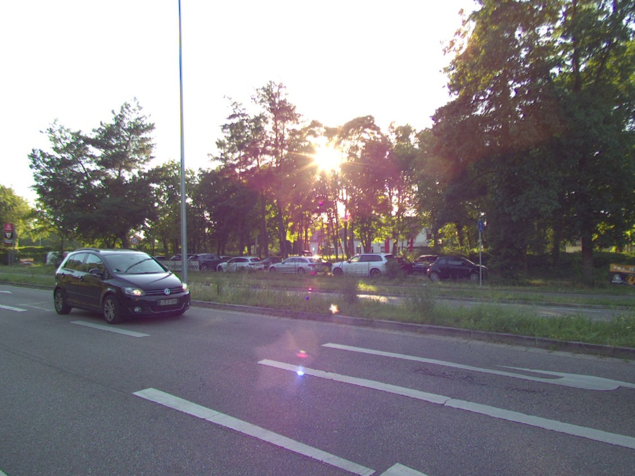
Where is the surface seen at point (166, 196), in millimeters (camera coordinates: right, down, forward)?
(-22498, -6029, 66654)

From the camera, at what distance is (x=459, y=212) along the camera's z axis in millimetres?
24747

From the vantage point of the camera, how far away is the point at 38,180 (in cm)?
3698

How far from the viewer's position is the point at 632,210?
2142 centimetres

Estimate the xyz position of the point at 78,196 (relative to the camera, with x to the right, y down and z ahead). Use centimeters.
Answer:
(-1984, -330, 3695)

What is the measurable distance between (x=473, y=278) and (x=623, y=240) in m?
7.88

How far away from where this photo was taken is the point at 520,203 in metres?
20.2

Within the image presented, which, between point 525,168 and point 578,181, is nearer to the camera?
point 525,168

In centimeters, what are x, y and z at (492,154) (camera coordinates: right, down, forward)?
(853, -395, 2221)

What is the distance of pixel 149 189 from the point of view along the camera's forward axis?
44.8 meters

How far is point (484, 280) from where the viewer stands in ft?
81.8

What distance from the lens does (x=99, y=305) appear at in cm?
956

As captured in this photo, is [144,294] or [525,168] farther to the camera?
[525,168]

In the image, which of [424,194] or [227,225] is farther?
[227,225]

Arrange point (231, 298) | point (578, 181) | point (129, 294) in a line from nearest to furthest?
point (129, 294) → point (231, 298) → point (578, 181)

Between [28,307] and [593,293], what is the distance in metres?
21.0

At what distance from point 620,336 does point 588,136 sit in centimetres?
1603

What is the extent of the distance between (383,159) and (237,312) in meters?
39.5

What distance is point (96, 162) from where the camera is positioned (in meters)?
40.6

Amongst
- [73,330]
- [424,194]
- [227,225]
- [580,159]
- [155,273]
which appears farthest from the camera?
[227,225]

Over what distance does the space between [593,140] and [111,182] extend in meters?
35.5

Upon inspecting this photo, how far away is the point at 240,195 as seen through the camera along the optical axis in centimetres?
4869

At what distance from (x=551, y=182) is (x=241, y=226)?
45.7 meters
